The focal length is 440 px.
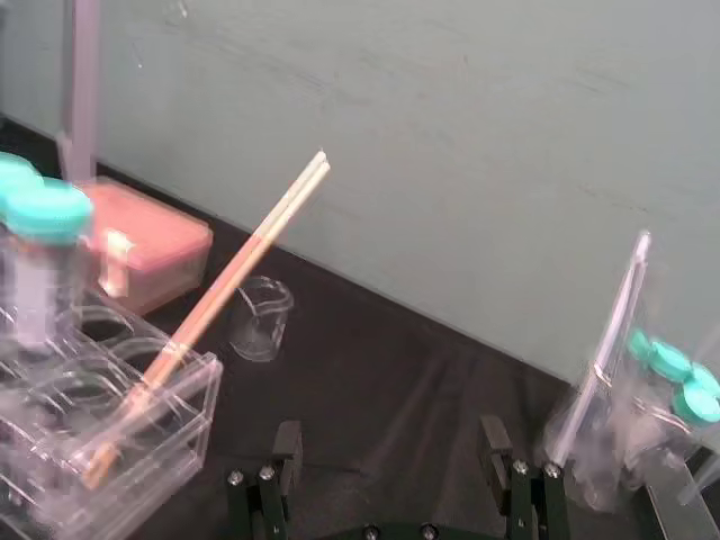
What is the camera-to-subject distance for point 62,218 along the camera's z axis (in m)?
0.20

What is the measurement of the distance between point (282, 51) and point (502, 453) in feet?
2.44

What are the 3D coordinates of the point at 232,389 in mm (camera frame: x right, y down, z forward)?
(-92, 79, 308)

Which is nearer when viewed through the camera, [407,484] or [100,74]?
[407,484]

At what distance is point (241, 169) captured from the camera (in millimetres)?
828

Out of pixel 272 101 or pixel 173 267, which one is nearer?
pixel 173 267

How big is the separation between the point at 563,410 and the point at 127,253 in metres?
0.34

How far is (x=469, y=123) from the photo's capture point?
0.67m

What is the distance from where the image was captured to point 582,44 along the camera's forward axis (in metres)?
0.60

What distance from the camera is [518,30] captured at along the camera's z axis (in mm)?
615

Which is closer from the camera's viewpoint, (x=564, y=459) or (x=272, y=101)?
(x=564, y=459)

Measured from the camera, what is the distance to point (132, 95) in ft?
2.79

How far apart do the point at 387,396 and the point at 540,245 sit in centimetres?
45.4

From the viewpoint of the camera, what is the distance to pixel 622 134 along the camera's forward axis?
61.4cm

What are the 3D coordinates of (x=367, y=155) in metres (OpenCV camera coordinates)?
(0.005, -0.203, 0.741)

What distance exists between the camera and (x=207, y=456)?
257 mm

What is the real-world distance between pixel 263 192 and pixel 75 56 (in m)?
0.41

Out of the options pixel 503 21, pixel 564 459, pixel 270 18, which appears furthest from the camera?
pixel 270 18

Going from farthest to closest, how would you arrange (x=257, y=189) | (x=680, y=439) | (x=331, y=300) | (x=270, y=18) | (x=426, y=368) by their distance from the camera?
1. (x=257, y=189)
2. (x=270, y=18)
3. (x=331, y=300)
4. (x=426, y=368)
5. (x=680, y=439)

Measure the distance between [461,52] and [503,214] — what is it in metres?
0.25

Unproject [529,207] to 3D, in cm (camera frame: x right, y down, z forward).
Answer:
(25.5, -10.8, 68.3)

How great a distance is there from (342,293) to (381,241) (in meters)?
0.32

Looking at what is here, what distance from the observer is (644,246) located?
1.071 ft
